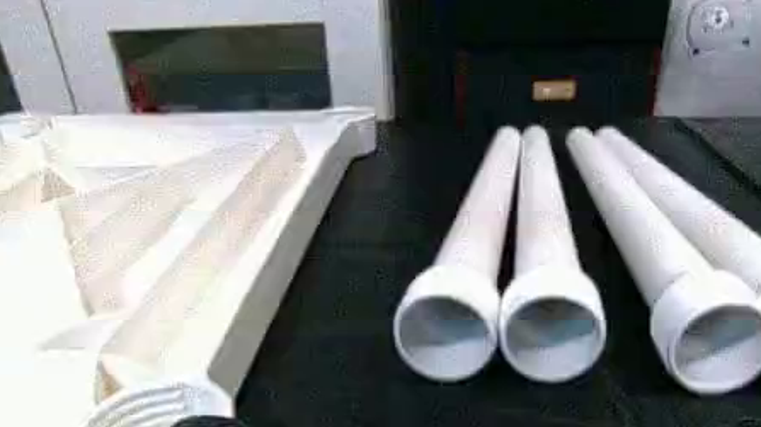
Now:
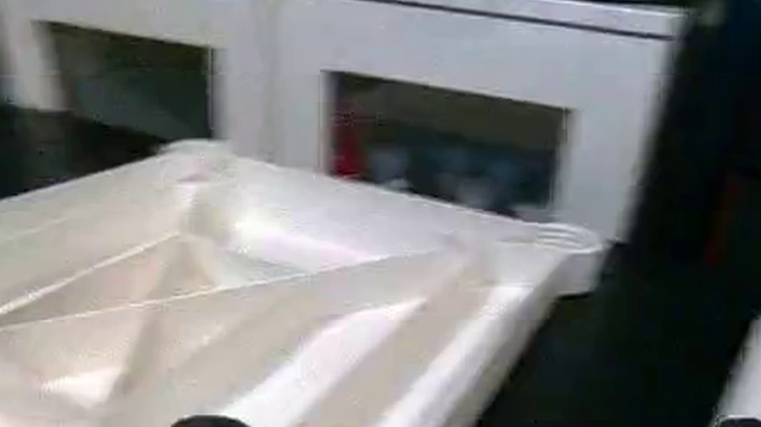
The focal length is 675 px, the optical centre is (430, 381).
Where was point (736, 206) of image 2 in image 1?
[466, 74]
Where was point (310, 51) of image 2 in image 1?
[92, 17]
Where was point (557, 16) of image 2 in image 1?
out of view
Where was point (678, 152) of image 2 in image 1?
[412, 41]
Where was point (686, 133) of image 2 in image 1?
[414, 25]
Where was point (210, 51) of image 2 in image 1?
out of view
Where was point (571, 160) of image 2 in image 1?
[335, 64]
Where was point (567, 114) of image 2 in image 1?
[321, 27]
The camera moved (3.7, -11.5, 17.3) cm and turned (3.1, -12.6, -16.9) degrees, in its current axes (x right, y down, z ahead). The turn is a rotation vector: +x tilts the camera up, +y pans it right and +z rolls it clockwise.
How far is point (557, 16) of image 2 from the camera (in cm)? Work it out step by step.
Match in image 1: out of view, so can't triangulate
Depth ≈ 55.5 cm
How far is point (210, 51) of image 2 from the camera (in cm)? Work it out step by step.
Match in image 1: out of view, so can't triangulate
Depth ≈ 68.8 cm
